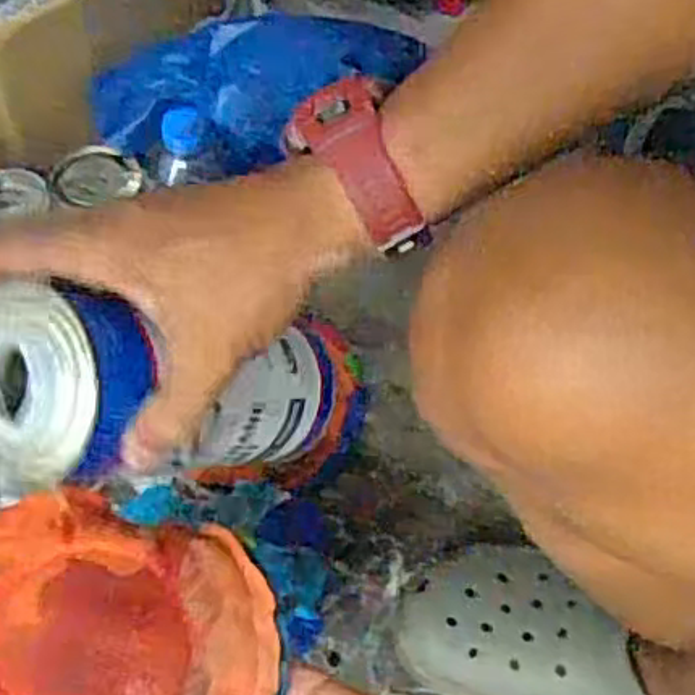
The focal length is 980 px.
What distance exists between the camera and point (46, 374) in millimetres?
387

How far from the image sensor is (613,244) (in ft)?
1.06

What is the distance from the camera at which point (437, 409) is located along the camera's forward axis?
351 millimetres

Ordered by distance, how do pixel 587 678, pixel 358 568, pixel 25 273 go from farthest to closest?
1. pixel 358 568
2. pixel 587 678
3. pixel 25 273

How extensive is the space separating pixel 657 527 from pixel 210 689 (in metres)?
0.18

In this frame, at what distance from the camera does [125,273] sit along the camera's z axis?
392mm

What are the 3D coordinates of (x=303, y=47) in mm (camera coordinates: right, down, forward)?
(-37, -244, 806)

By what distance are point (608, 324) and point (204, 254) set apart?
16.3 cm

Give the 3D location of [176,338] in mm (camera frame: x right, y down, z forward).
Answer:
(-69, -4, 394)

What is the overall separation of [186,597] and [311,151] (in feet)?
0.62

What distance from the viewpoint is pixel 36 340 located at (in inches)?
15.21

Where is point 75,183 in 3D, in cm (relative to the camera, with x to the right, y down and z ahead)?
(-21.7, -13.0, 77.5)

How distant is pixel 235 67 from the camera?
0.79m

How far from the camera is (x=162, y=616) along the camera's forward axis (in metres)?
0.39

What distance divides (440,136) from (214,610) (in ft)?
0.68

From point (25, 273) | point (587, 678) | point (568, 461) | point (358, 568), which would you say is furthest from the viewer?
point (358, 568)

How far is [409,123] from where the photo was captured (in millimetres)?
387

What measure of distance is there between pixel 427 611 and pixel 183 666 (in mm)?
336

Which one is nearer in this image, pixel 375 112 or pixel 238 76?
pixel 375 112

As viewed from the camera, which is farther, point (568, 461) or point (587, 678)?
point (587, 678)

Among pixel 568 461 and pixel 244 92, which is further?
pixel 244 92

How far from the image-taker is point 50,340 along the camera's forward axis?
386 mm

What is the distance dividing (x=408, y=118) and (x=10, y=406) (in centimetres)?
19.6
